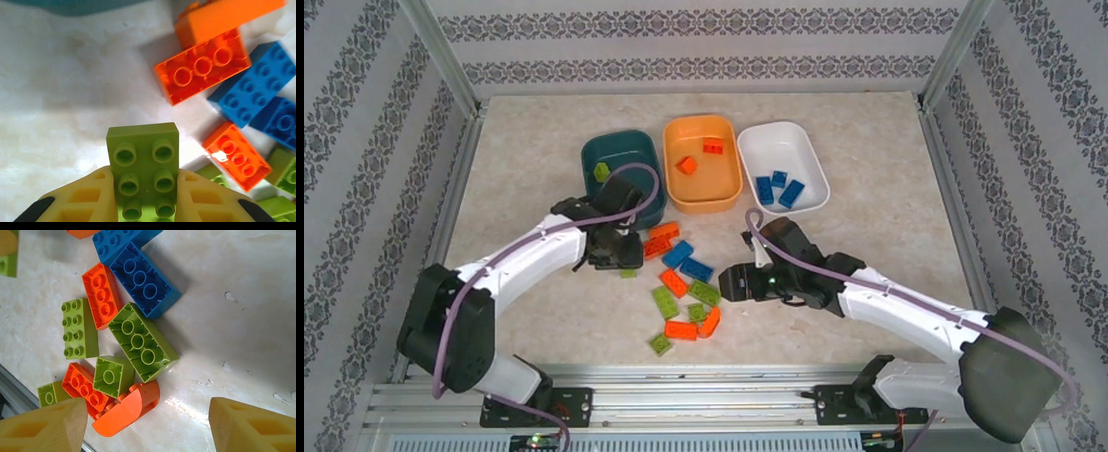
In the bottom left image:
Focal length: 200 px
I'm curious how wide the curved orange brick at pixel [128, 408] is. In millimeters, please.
Best guess: 24 mm.
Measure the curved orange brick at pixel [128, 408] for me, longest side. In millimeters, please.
Looks like 68 mm.
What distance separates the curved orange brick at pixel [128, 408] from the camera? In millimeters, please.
Looks like 161 mm.
